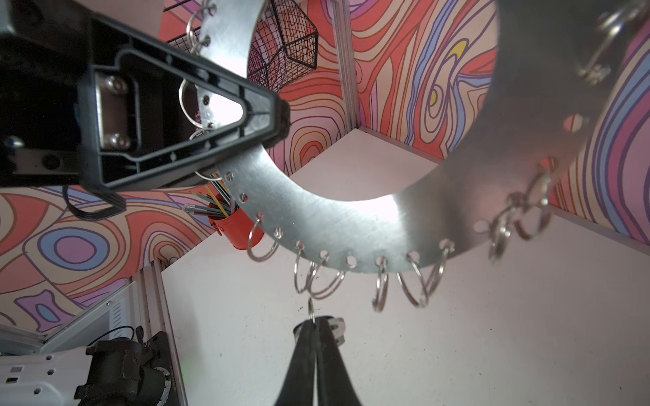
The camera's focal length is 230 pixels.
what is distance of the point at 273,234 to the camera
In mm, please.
104 mm
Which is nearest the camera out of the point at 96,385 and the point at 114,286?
The point at 96,385
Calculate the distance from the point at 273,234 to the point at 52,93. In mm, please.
105 mm
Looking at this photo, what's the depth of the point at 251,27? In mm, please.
94 mm
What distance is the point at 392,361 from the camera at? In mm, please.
355 mm
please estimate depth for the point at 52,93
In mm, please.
93 mm
